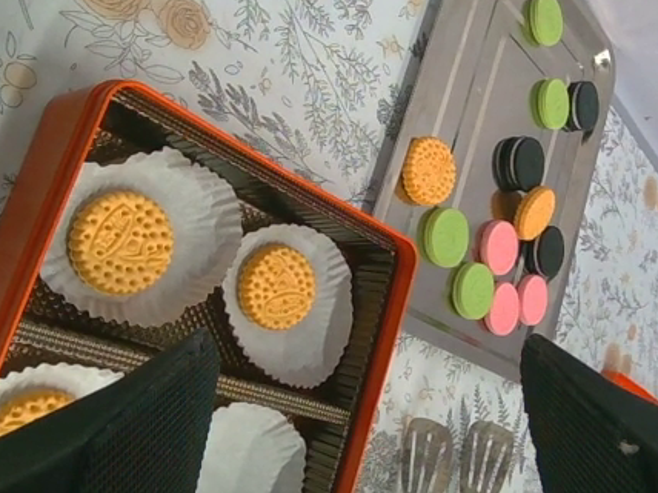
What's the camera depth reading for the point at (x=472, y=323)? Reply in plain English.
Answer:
The distance from the camera to the point at (x=472, y=323) comes out to 20.6 inches.
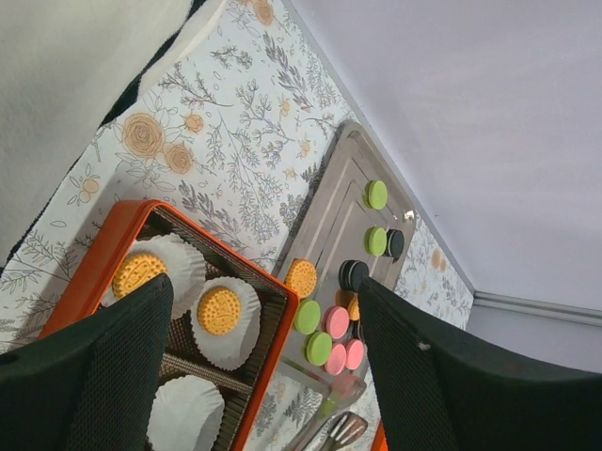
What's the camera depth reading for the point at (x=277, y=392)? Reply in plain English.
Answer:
The distance from the camera to the point at (x=277, y=392) comes out to 19.5 inches.
